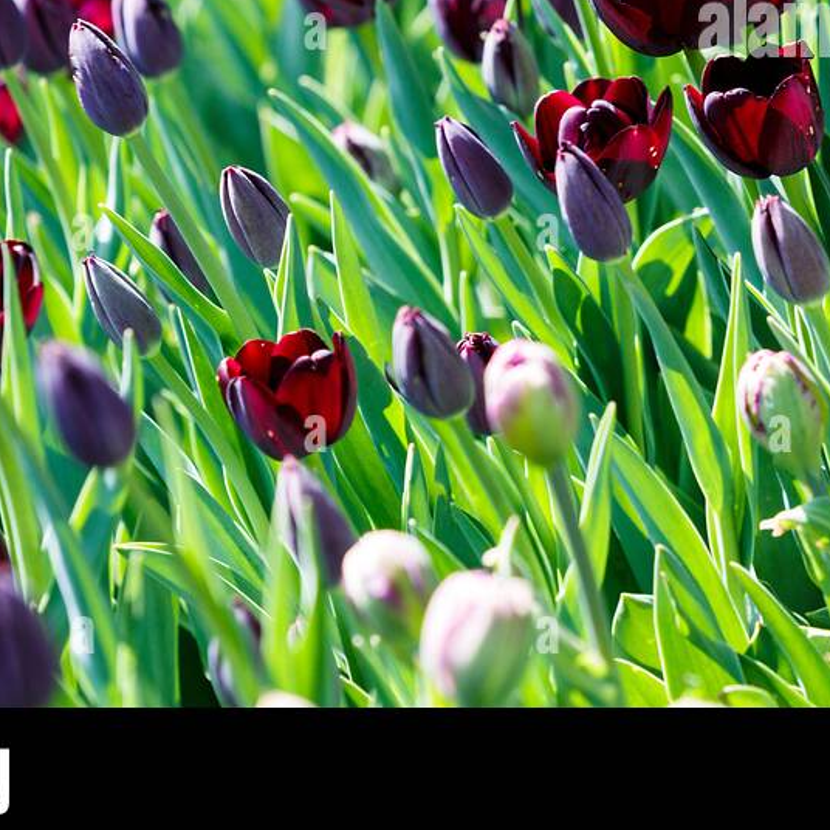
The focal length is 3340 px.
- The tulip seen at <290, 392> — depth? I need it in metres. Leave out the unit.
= 1.23
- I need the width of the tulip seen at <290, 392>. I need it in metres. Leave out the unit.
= 0.05
